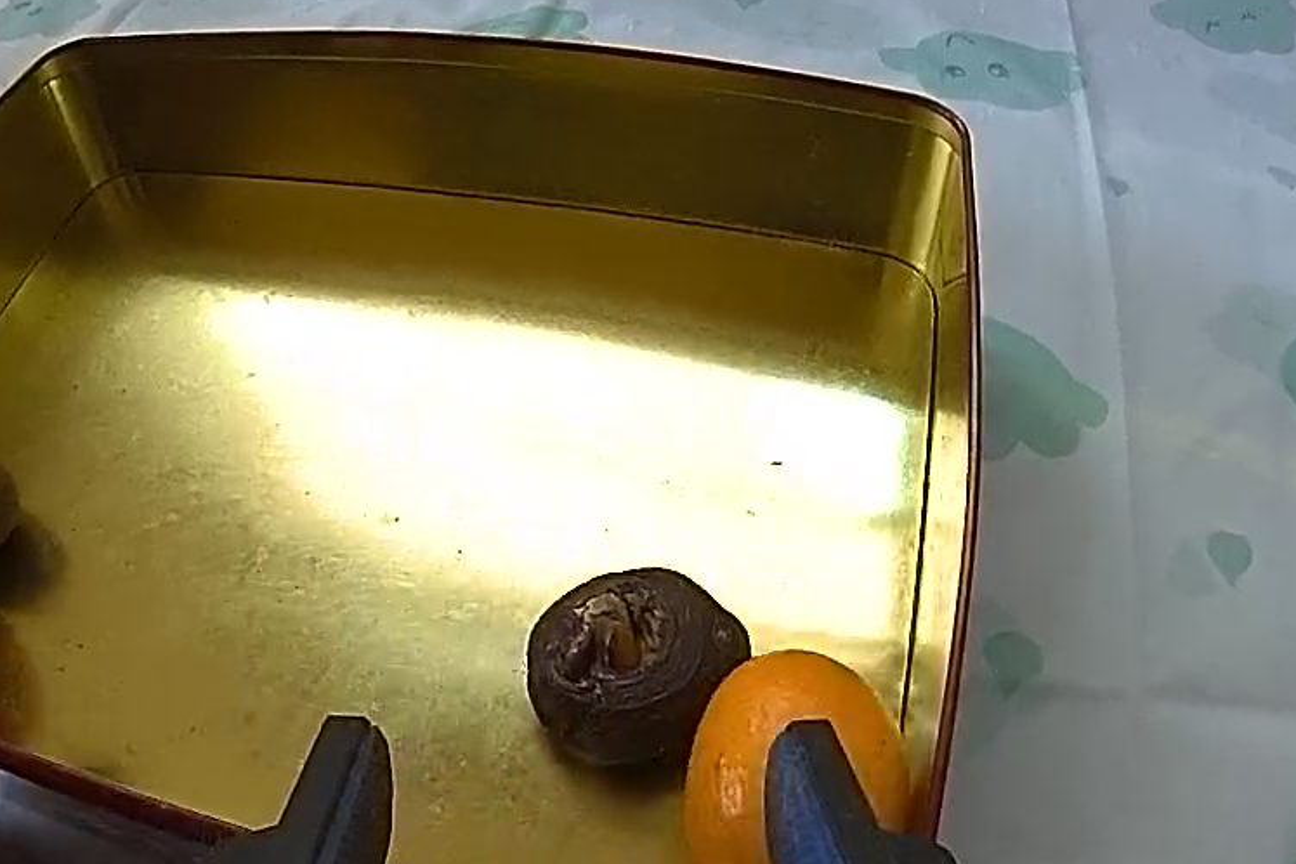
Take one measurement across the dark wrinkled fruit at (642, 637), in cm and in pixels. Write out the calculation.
Physical span ≈ 3.5 cm
Opposite edges: (569, 751), (683, 576)
Apparent span = √((683 − 569)² + (751 − 576)²) = 209 px
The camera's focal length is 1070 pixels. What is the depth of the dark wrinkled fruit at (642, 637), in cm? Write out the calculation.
Distance from the camera = focal length × physical span / apparent span = 1070 × 3.5 / 209 = 17.9 cm
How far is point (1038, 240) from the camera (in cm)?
25.2
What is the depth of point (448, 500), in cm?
21.6
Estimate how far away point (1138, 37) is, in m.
0.311
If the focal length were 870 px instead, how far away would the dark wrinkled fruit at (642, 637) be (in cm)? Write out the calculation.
Distance from the camera = focal length × physical span / apparent span = 870 × 3.5 / 209 = 14.6 cm
